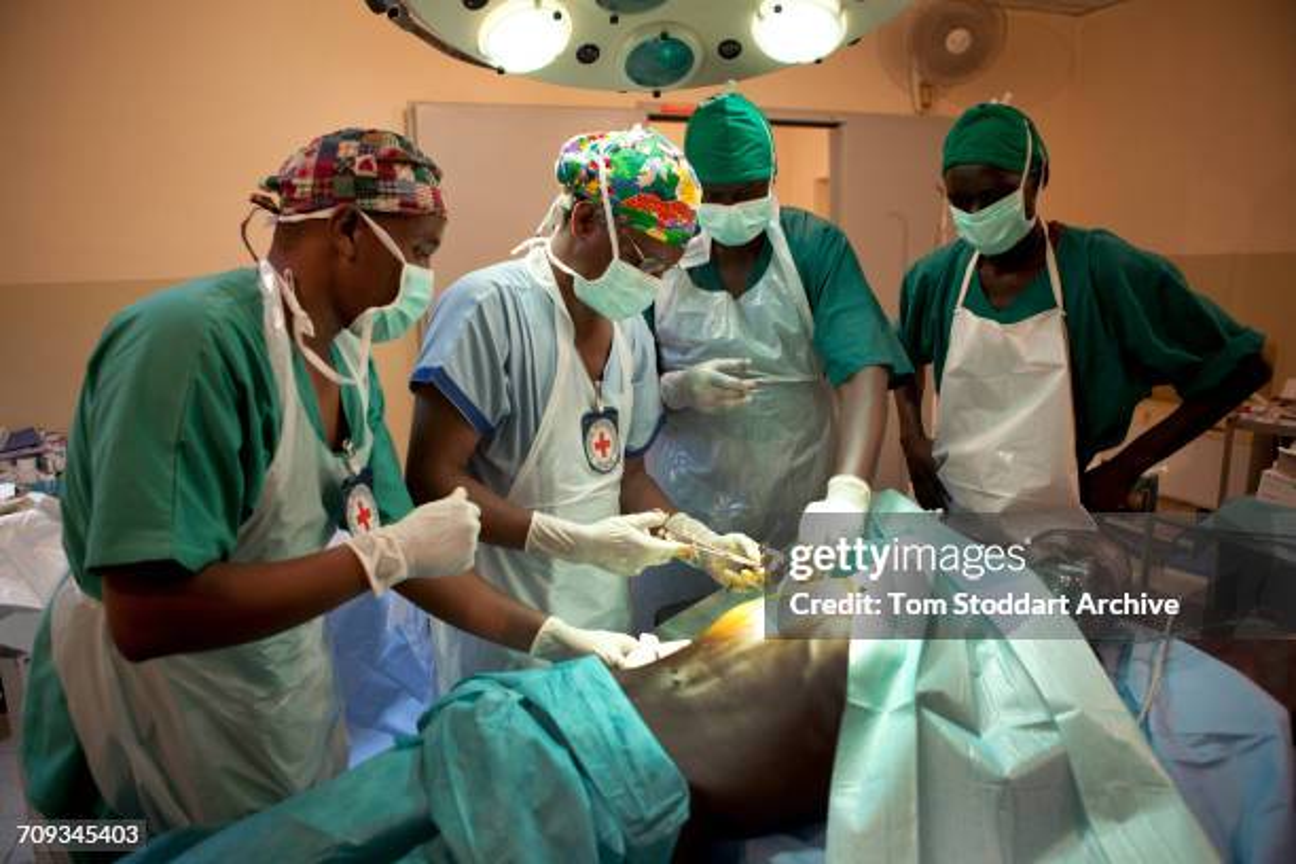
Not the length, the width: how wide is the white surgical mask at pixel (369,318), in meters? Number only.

0.19

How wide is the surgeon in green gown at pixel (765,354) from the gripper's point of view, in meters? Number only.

0.42

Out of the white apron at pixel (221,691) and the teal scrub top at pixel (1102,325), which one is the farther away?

teal scrub top

